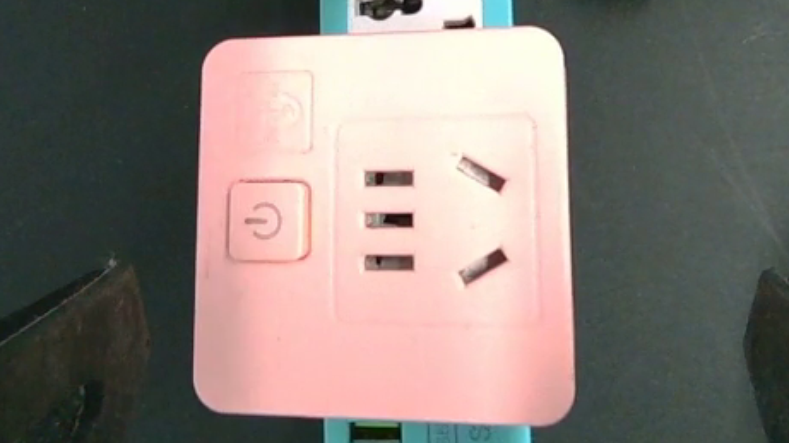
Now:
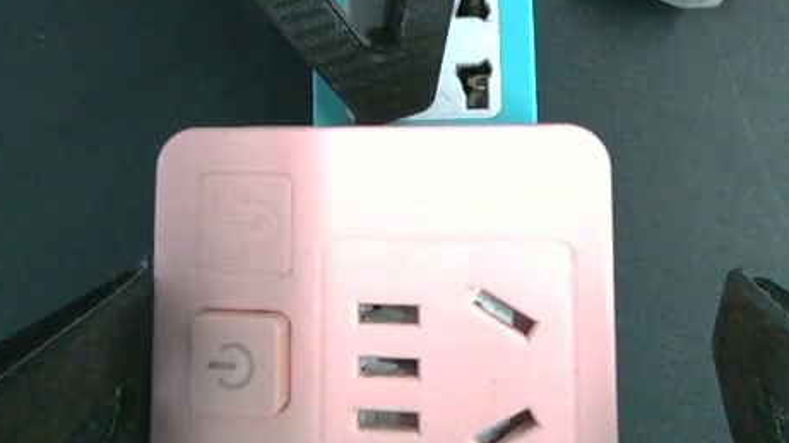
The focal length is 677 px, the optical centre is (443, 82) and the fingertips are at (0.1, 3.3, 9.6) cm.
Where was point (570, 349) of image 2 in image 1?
[533, 200]
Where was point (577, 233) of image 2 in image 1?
[537, 109]
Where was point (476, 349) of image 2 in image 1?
[458, 203]
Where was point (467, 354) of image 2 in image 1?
[451, 206]
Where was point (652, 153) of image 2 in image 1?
[628, 114]
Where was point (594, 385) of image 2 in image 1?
[551, 227]
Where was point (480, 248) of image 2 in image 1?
[461, 124]
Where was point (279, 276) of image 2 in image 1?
[302, 151]
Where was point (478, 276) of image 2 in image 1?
[460, 145]
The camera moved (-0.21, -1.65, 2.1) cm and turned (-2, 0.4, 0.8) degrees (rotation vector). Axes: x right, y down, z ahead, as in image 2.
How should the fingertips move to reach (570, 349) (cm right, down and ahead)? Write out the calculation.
Same point in image 1: (533, 200)
Lens distortion: small
Without the rotation = (533, 200) rotated by (2, -0.4, -0.8) degrees = (529, 174)
Shift in y = 174 - 349 = -175 px
Pixels from centre = 174 - 82 = 92 px
Depth = (focal length × move down - pixels from centre × move ahead) / shift = (677 × (-1.65) - 92 × 2.1) / (-175) = (-1117.05 - 193.2) / (-175) = -1310.25 / (-175) = 7.5 cm
Right of the camera = (x - centre x) × depth / focal length = (570 - 443) × 7.5 / 677 = 1.4 cm
Down from the camera = (y - centre y) × depth / focal length = (349 - 82) × 7.5 / 677 = 3.0 cm
Offset = (right, down, depth) - fingertips = (1.4, 3.0, 7.5) - (0.1, 3.3, 9.6) = (1.3, -0.3, -2.1) cm
Would the fingertips close on that exact spot? maybe
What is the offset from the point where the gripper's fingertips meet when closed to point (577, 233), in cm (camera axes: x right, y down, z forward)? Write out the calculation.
Same point in image 1: (537, 109)
Lens distortion: small
Without the rotation = (537, 109) rotated by (2, -0.4, -0.8) degrees = (532, 84)
Shift in y = 84 - 233 = -149 px
Pixels from centre = 84 - 82 = 2 px
Depth = (focal length × move down - pixels from centre × move ahead) / shift = (677 × (-1.65) - 2 × 2.1) / (-149) = (-1117.05 - 4.2) / (-149) = -1121.25 / (-149) = 7.5 cm
Right of the camera = (x - centre x) × depth / focal length = (577 - 443) × 7.5 / 677 = 1.5 cm
Down from the camera = (y - centre y) × depth / focal length = (233 - 82) × 7.5 / 677 = 1.7 cm
Offset = (right, down, depth) - fingertips = (1.5, 1.7, 7.5) - (0.1, 3.3, 9.6) = (1.4, -1.6, -2.1) cm
Would the fingertips close on that exact spot? no
